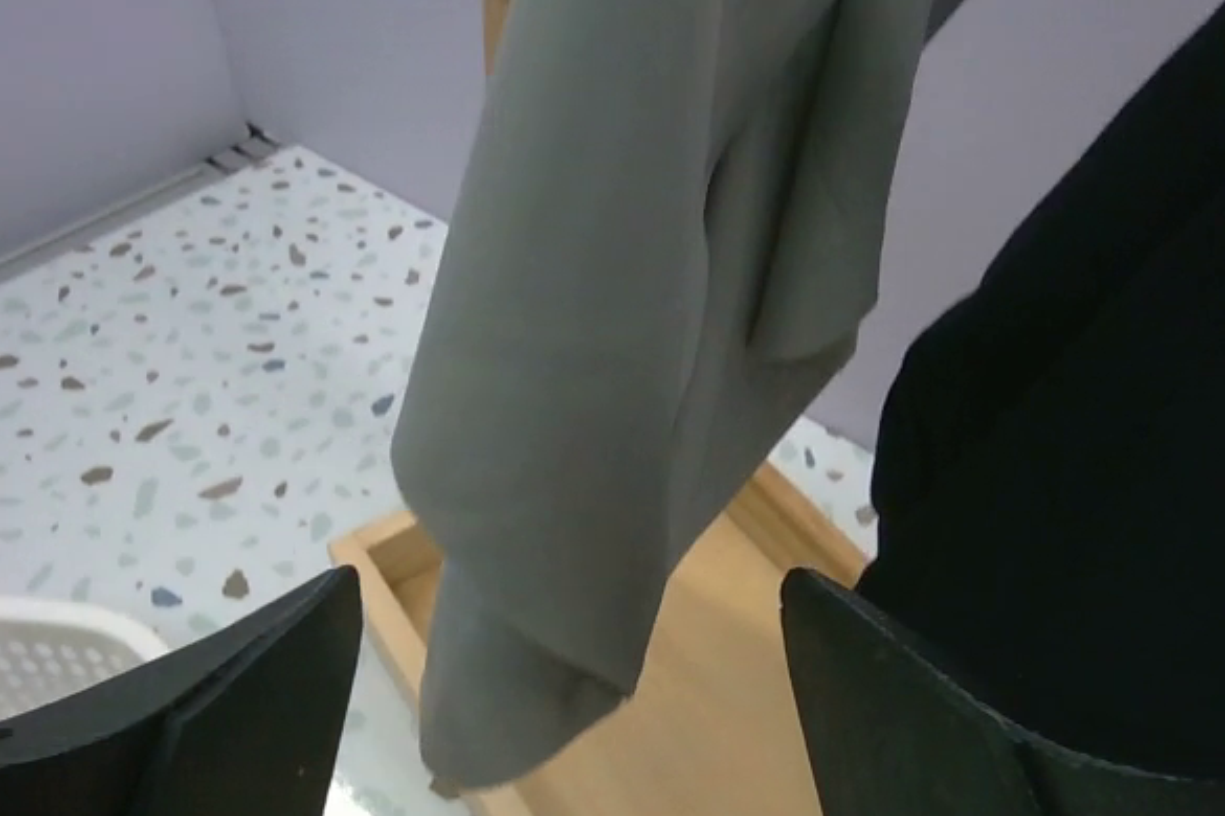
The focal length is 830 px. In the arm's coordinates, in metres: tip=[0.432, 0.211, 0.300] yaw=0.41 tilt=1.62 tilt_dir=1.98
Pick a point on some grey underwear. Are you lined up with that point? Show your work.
Grey underwear: pixel (625, 352)
Where the gripper would land if it went straight down: (570, 588)
Gap right in the picture ≈ 0.005 m
Gap up in the picture ≈ -0.010 m (as if seen from straight overhead; perspective puts the point's pixel above the landing spot)
Picture right, in the arm's axes = (cos(yaw), sin(yaw)) = (cos(0.41), sin(0.41)) = (0.917, 0.399)
Picture up, in the arm's axes = (-sin(yaw), cos(yaw)) = (-0.399, 0.917)
Move = gap right × picture right + gap up × picture up = 0.005 × (0.917, 0.399) + (-0.010) × (-0.399, 0.917) = (0.009, -0.007) m
Target = tip + move = (0.432, 0.211) + (0.009, -0.007) = (0.441, 0.204) m
Distance to move = √(0.009² + (-0.007)²) = 0.011 m
Lined up (within 0.02 m)? 0.011 < 0.02, so yes
